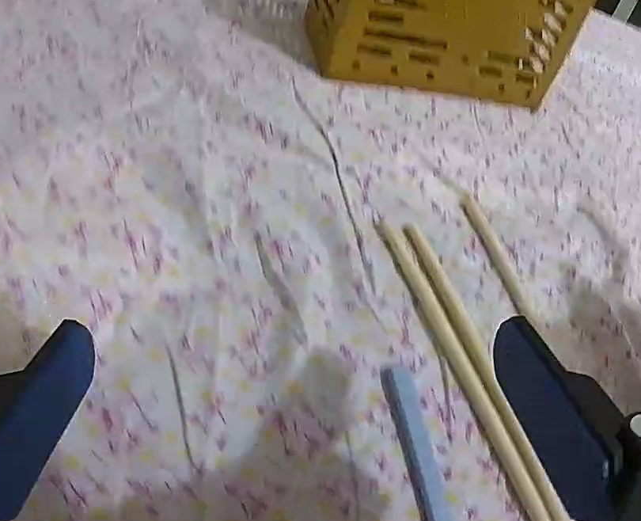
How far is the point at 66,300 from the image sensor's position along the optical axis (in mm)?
148

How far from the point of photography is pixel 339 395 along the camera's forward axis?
15.6 cm

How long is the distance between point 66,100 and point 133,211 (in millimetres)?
73

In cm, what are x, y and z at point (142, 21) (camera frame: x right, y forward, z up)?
(-10.1, 23.9, 13.3)

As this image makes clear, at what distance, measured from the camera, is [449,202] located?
0.718ft

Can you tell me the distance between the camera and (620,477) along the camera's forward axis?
65 millimetres

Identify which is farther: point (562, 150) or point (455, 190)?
point (562, 150)

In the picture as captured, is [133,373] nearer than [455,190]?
Yes

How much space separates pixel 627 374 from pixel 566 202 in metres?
0.101

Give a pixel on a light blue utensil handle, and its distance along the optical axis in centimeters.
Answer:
[430, 492], 14.3 centimeters

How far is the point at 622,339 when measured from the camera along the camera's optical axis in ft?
0.645

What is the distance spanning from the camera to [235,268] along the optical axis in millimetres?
173

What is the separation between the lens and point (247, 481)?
0.134 meters

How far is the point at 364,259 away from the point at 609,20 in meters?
0.532

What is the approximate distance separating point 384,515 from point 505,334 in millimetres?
71

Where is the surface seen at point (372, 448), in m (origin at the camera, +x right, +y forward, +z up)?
(0.017, 0.148, -0.061)

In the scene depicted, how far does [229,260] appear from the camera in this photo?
174mm
